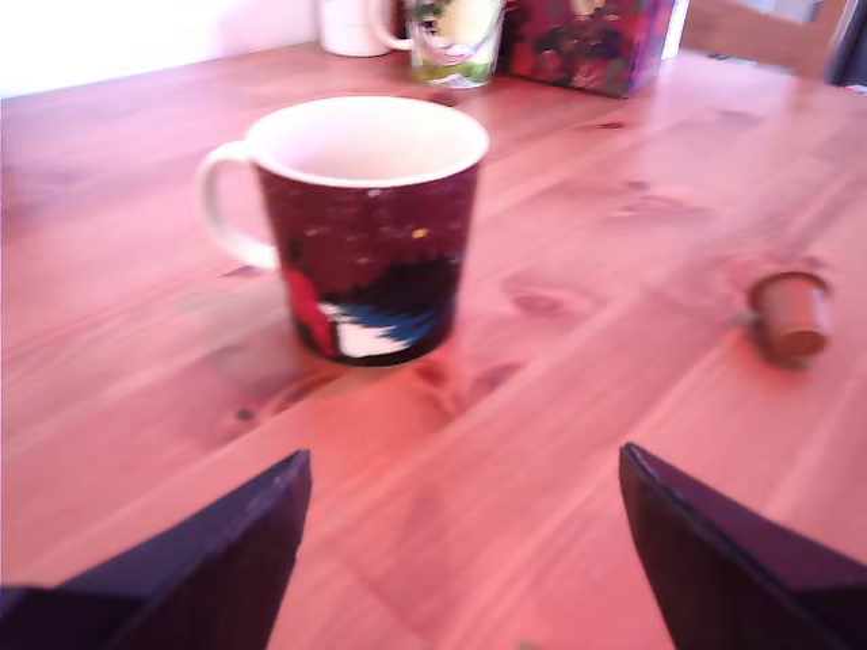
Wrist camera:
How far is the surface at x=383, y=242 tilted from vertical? ~7 degrees
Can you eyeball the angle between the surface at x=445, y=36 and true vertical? ~2 degrees
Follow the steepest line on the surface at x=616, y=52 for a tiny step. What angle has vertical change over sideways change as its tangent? ~88 degrees
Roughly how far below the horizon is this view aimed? ~37 degrees
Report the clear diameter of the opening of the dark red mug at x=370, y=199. ~7.7 cm
